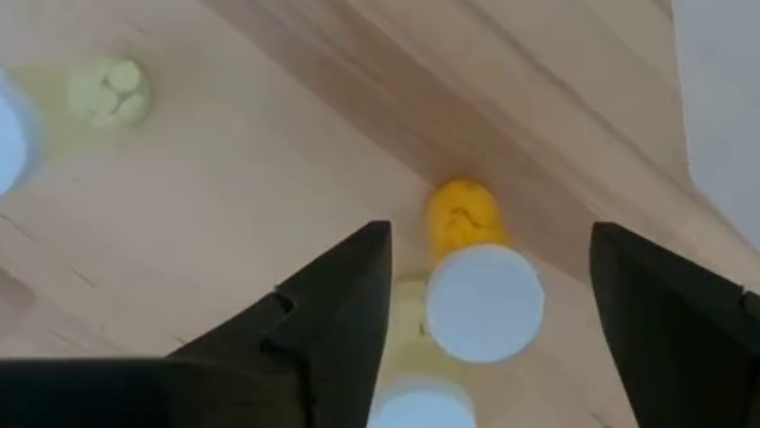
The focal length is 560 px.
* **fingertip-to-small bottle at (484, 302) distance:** 0.8 inches
